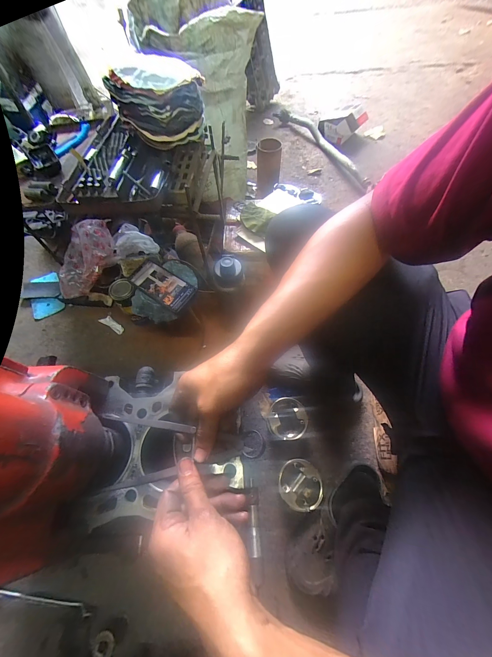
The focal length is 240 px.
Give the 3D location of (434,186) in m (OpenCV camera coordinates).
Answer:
(0.164, -0.123, 0.211)

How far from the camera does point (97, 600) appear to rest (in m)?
0.476

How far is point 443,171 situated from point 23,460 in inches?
15.41

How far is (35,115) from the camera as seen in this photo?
129.2cm

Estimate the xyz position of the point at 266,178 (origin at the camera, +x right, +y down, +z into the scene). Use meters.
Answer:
(0.096, -0.688, 1.111)

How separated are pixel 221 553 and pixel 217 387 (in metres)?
0.129

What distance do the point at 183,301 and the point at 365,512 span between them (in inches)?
21.04

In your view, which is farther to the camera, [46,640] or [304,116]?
[304,116]

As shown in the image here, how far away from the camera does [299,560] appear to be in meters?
0.461

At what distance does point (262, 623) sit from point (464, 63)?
2822 millimetres

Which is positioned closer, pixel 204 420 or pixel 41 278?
pixel 204 420

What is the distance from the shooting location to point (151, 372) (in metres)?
0.396

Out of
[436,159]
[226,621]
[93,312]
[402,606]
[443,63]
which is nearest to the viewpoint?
[226,621]

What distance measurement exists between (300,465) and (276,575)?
20.9 cm

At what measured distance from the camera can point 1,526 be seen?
17.8 centimetres

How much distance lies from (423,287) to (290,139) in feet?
4.307

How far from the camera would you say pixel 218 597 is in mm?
173

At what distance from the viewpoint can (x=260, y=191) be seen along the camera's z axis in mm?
1099

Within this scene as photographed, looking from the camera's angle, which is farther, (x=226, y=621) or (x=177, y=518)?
(x=177, y=518)

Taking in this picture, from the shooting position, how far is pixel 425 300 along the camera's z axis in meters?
0.358

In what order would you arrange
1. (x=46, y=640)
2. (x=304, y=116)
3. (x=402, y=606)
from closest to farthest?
(x=402, y=606), (x=46, y=640), (x=304, y=116)

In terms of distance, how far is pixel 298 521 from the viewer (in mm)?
535

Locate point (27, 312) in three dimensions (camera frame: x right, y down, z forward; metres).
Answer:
(-0.724, -0.052, 0.802)
